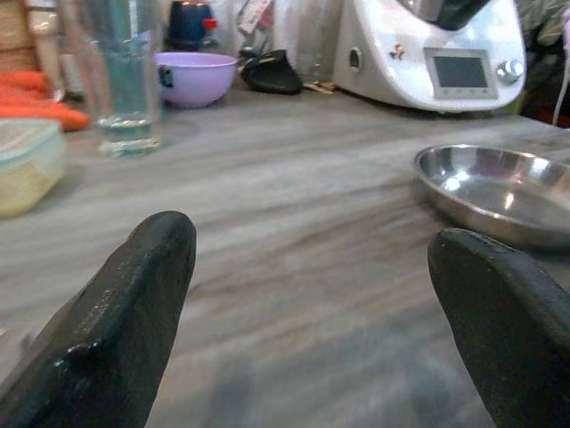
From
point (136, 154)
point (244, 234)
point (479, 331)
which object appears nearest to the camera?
point (479, 331)

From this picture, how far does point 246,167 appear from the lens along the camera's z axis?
0.350 metres

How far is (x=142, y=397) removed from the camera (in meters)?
0.069

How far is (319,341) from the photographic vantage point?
0.567ft

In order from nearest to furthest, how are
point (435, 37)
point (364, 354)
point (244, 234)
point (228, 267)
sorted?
point (364, 354)
point (228, 267)
point (244, 234)
point (435, 37)

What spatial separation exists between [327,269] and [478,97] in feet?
1.585

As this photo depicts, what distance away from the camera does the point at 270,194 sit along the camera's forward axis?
302 mm

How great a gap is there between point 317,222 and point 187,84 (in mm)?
327

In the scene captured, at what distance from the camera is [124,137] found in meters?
0.350

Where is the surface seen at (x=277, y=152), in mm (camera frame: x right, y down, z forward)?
(-12, -66, 388)

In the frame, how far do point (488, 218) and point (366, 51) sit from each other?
39.8 centimetres

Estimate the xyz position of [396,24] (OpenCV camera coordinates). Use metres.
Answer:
(0.165, -0.289, 0.542)

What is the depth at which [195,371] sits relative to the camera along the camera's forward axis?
0.155 meters

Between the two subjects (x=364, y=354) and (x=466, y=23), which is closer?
(x=364, y=354)

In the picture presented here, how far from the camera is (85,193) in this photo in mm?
286

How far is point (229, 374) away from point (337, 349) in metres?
0.051

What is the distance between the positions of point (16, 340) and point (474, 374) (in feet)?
0.615

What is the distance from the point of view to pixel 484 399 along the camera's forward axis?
0.252 ft

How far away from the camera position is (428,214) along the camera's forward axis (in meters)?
0.285

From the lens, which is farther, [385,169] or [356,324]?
[385,169]

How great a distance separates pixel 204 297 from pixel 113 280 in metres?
0.133

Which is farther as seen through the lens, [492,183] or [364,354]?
[492,183]

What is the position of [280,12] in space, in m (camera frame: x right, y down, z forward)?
(-0.013, -0.356, 0.630)
